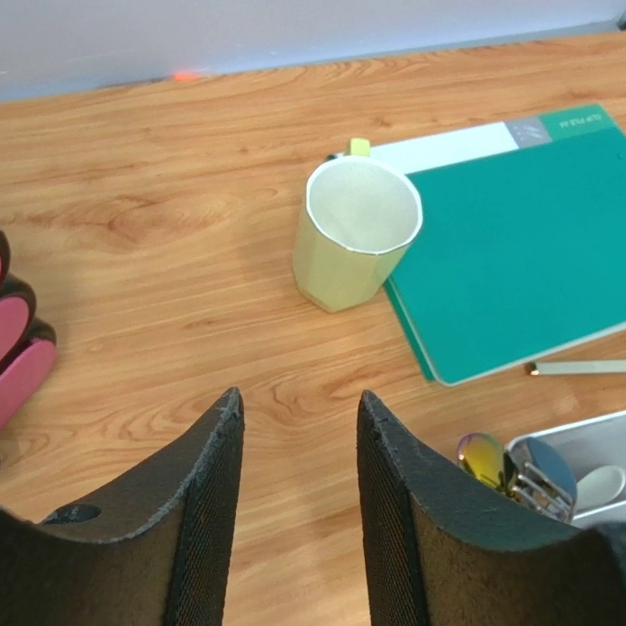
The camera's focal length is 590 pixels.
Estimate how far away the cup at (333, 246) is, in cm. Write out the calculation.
Real size ≈ 11.5 cm
Opposite edges: (302, 292), (390, 167)
Apparent size = √((390 − 302)² + (292 − 167)²) = 153 px
Distance from the camera = focal length × real size / apparent size = 590 × 11.5 / 153 = 44.3 cm
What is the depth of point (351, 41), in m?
0.62
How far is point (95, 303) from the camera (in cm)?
46.2
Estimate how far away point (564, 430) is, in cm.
33.5
